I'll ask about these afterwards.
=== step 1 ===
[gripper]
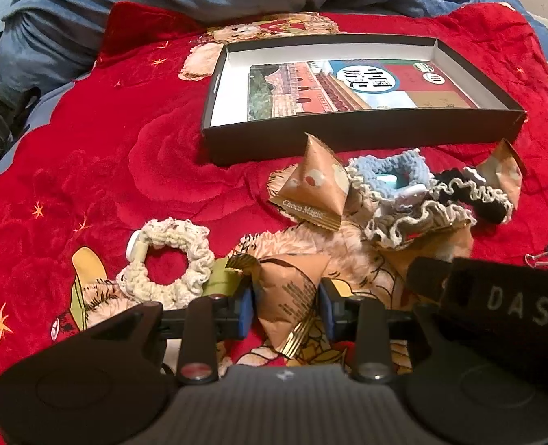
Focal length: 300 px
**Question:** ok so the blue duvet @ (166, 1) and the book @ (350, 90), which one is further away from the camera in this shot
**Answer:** the blue duvet

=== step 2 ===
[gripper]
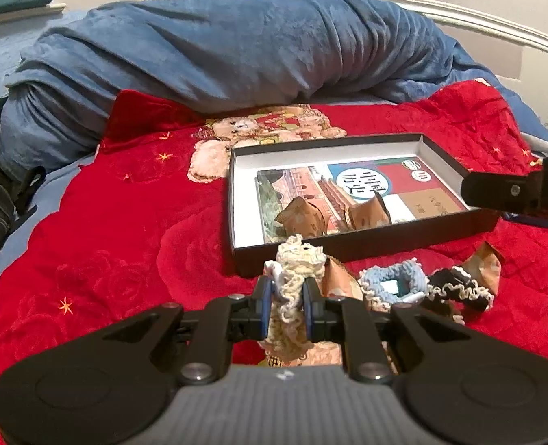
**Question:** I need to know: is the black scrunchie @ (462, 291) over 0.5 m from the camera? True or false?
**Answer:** false

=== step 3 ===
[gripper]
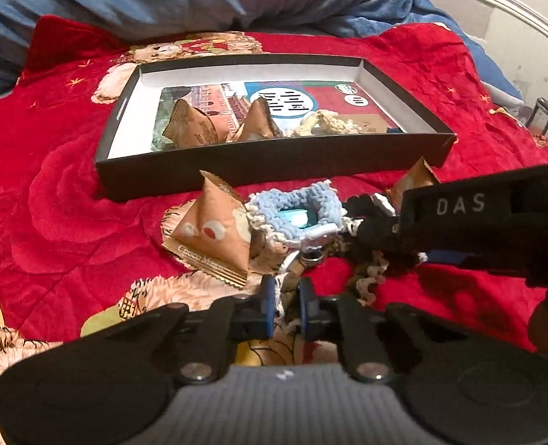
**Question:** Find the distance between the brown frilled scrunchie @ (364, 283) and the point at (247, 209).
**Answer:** 0.084 m

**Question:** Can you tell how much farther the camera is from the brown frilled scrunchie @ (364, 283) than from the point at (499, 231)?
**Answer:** 0.091 m

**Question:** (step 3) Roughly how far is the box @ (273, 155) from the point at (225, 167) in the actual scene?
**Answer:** 0.037 m

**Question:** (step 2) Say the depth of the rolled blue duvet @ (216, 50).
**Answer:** 0.539 m

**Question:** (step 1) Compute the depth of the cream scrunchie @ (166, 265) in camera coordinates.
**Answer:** 0.195 m

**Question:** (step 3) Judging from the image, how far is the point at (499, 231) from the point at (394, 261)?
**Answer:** 0.118 m

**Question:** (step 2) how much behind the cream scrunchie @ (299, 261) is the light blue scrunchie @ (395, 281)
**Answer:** 0.109 m

